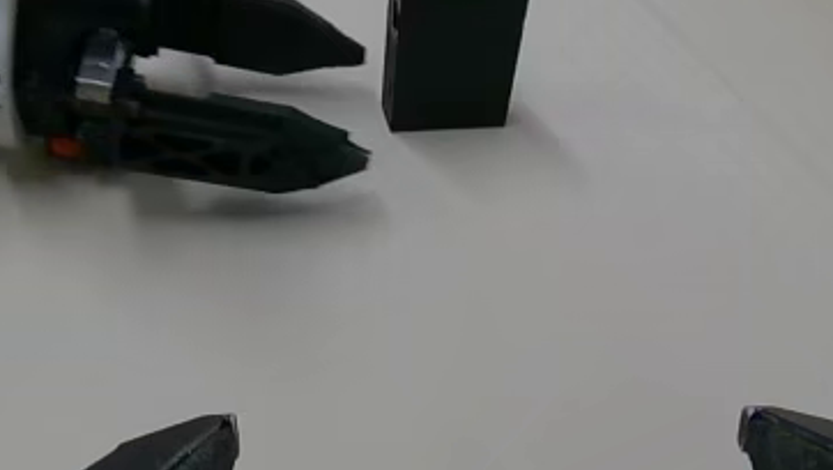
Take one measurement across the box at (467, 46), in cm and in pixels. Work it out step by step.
Real size: about 4.6 cm
Opposite edges: (385, 46), (518, 46)
Apparent size = 518 - 385 = 133 px
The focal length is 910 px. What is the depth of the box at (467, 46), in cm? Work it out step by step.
Depth = focal length * real size / apparent size = 910 * 4.6 / 133 = 31.5 cm
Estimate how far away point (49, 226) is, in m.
0.268
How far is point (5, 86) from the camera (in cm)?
25.4
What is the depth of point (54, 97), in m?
0.259
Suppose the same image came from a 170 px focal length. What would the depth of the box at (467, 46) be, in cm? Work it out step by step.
Depth = focal length * real size / apparent size = 170 * 4.6 / 133 = 5.9 cm
